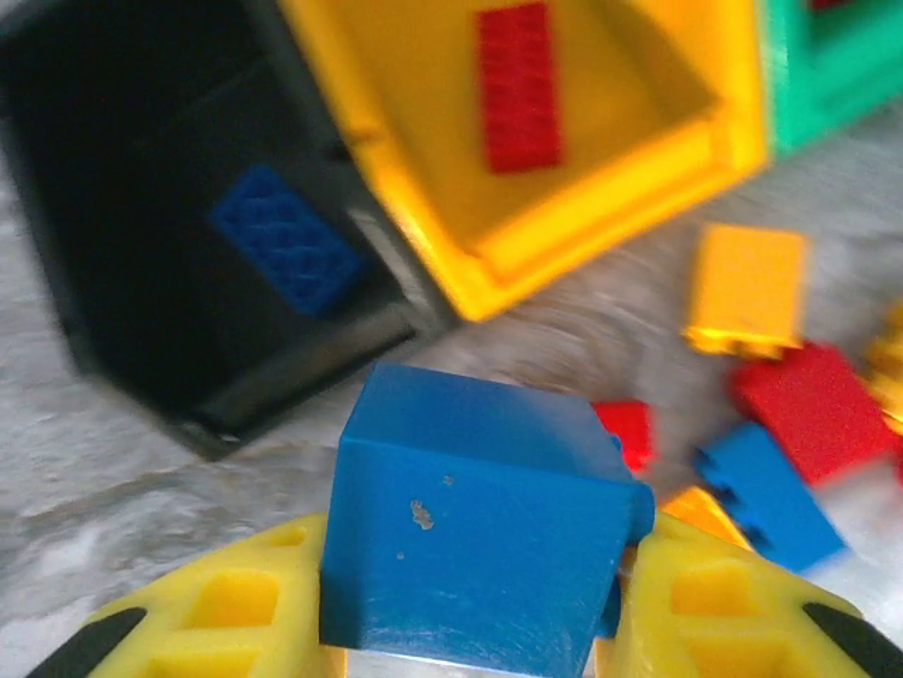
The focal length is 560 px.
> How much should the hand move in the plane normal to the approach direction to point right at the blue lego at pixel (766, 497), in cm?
right 10.0, down 5.4
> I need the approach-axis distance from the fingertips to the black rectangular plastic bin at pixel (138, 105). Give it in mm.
211
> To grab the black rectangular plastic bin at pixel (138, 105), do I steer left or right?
left
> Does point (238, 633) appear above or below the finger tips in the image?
below
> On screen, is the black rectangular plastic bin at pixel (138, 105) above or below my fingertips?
above
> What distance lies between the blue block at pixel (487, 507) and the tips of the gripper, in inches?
1.1
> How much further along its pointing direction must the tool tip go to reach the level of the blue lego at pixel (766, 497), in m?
0.074
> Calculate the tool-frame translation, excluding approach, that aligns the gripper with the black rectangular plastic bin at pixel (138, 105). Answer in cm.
left 15.5, up 6.0
